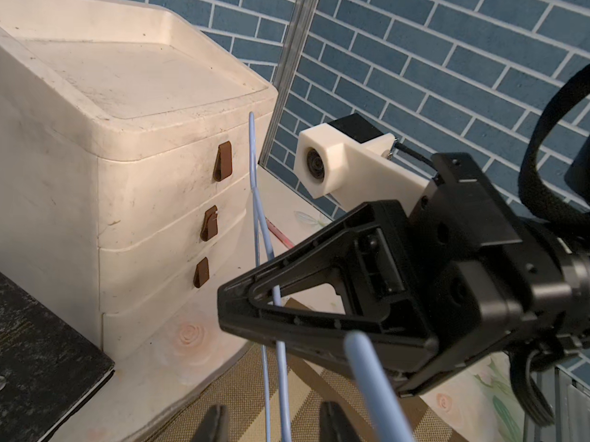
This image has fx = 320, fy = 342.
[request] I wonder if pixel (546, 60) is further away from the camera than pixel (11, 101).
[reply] yes
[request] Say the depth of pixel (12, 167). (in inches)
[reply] 9.7 inches
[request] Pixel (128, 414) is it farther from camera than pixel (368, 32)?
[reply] no
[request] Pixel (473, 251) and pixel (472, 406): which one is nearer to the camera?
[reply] pixel (473, 251)
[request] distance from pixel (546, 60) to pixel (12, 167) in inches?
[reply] 27.6 inches
